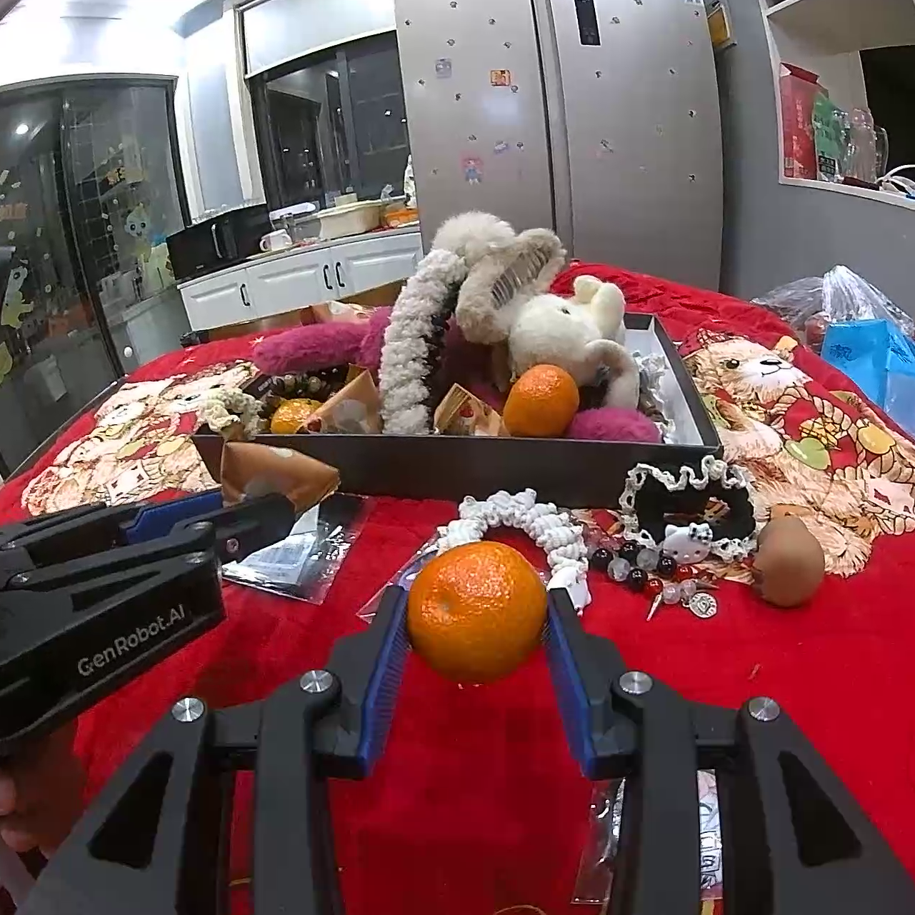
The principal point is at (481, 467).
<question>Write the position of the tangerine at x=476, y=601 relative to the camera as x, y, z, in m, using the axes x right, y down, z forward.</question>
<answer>(0.001, 0.029, 0.101)</answer>
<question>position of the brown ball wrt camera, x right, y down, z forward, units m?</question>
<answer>(0.128, 0.031, 0.142)</answer>
